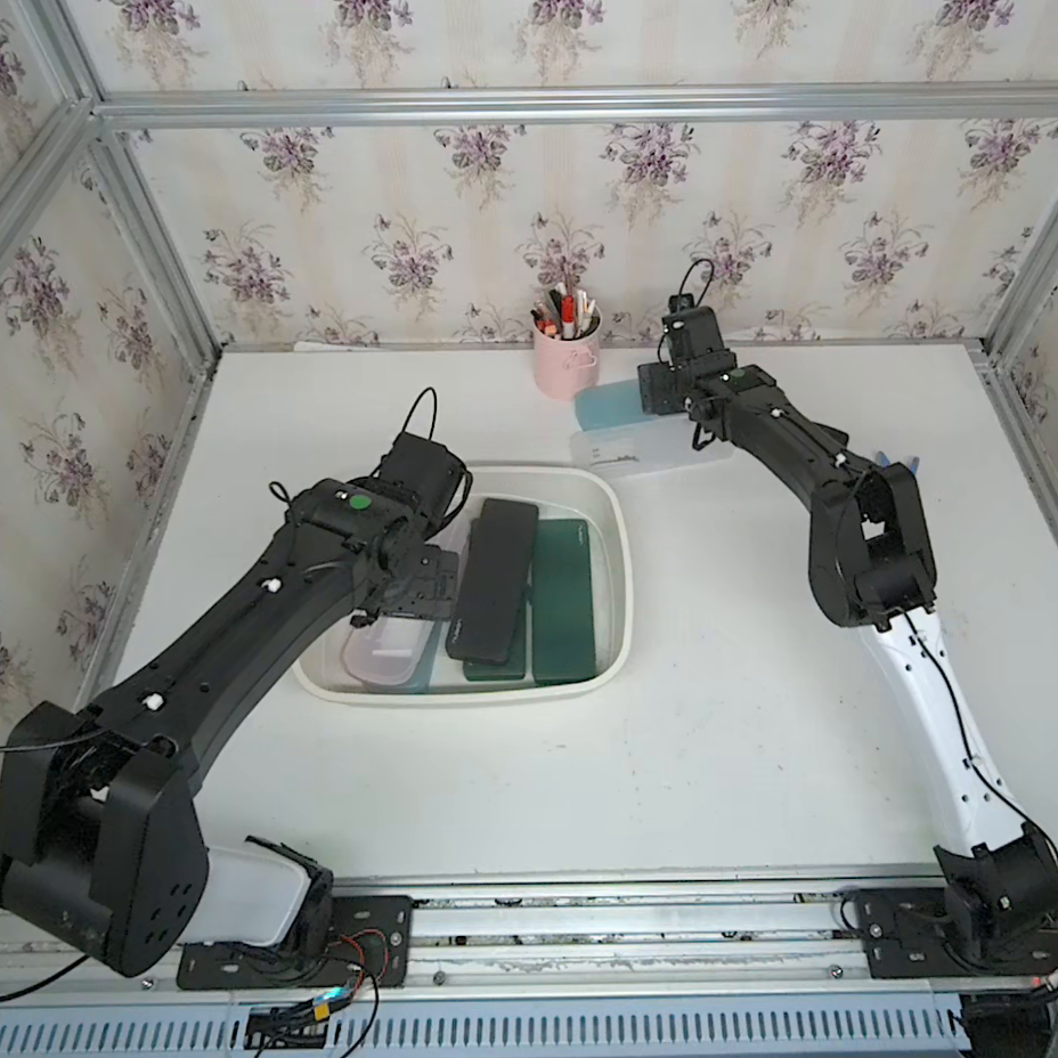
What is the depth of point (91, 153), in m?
0.98
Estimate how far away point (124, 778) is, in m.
0.41
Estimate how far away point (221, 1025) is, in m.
0.71
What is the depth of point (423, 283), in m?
1.19
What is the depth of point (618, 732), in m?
0.87
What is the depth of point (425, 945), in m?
0.76
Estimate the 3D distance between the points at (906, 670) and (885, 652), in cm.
2.2
